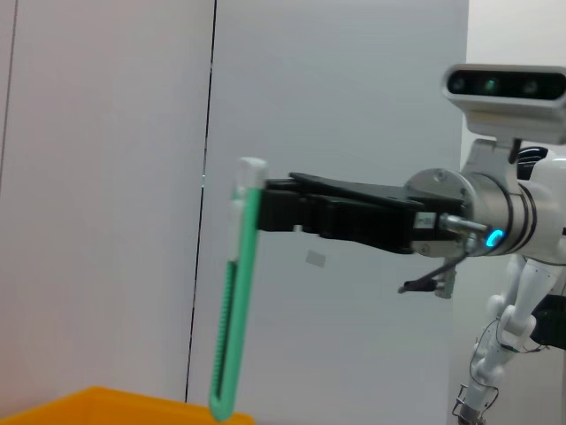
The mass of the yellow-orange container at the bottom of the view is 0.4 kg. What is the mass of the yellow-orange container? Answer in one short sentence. The yellow-orange container has a mass of 0.4 kg.
Okay, the spot at pixel <130, 253> versus the yellow bin at <114, 405>: which one's closer to the camera? Answer in JSON. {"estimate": "yellow bin at <114, 405>"}
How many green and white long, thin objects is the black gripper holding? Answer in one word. One
how far behind the spot at pixel <304, 33>, depth-wise, is the spot at pixel <484, 38>? I need it in centimeters. Answer in JSON. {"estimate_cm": 154.7}
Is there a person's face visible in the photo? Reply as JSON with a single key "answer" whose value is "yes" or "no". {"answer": "no"}
Which sits in front relative to the camera, the spot at pixel <489, 28> or the spot at pixel <110, 96>? Answer in JSON. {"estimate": "spot at pixel <110, 96>"}
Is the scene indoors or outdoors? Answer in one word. Indoors
